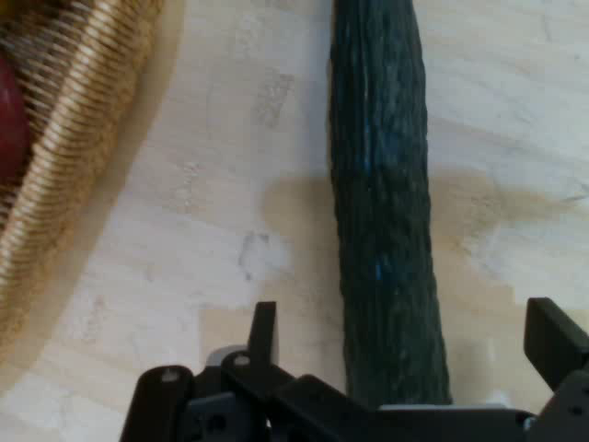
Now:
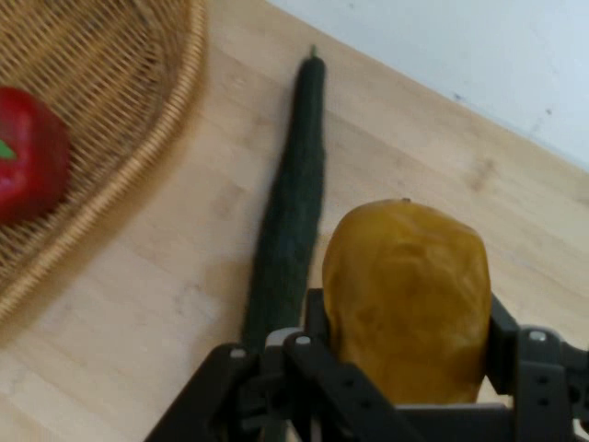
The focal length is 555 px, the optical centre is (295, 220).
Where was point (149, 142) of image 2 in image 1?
[109, 14]
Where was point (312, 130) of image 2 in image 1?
out of view
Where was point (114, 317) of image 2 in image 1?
[159, 302]
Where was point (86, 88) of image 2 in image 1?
out of view
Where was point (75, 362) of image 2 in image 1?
[126, 372]
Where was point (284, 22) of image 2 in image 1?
out of view
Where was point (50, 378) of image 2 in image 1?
[99, 400]
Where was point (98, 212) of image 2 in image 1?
[59, 152]
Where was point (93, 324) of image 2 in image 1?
[135, 317]
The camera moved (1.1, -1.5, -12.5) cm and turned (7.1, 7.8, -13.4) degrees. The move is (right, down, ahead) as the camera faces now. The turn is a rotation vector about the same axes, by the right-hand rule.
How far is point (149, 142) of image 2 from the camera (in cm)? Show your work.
Same point in image 1: (109, 14)
Lens distortion: small
Without the rotation = (109, 14) rotated by (-7.1, -7.8, 13.4) degrees = (78, 35)
Disparity in y = 35 − 142 = -107 px
Pixels from centre = 35 − 220 = -185 px
Depth = (focal length × move down − pixels from centre × move ahead) / disparity = (555 × (-1.5) − (-185) × (-12.5)) / (-107) = (-832.5 − 2312.5) / (-107) = -3145 / (-107) = 29.4 cm
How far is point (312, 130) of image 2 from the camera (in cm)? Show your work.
Same point in image 1: out of view, so can't triangulate
Depth by eye ≈ 35.6 cm
